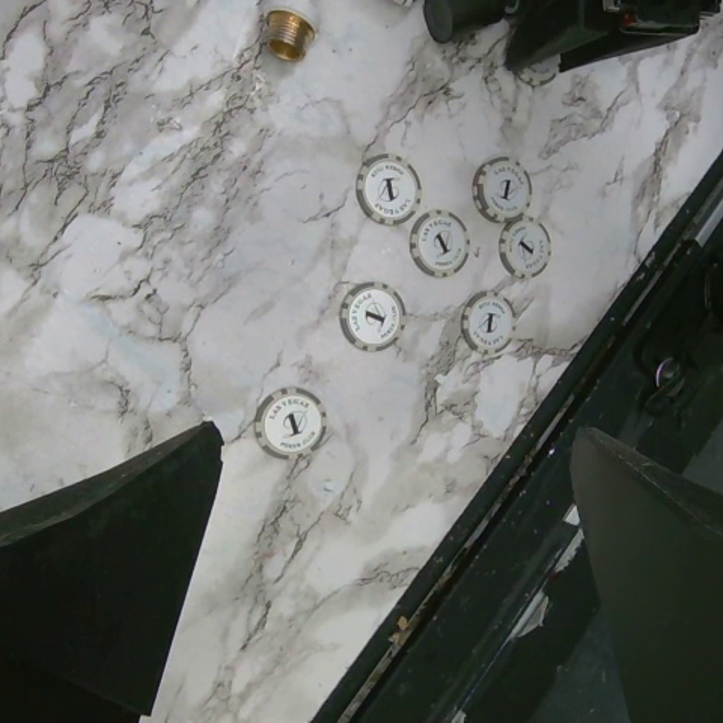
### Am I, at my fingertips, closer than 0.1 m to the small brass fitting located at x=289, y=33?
Nope

